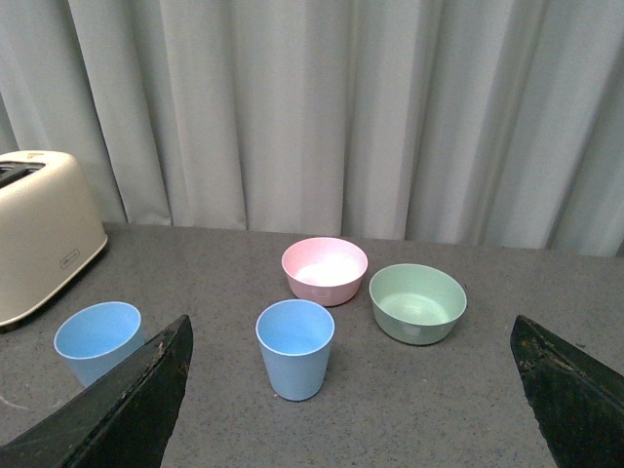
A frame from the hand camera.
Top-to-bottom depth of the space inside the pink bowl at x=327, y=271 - 0.043m
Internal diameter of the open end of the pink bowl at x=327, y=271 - 0.114m
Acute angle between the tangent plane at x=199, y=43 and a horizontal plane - 89 deg
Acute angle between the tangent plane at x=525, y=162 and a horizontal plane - 86 deg
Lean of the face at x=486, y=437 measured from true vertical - 90 deg
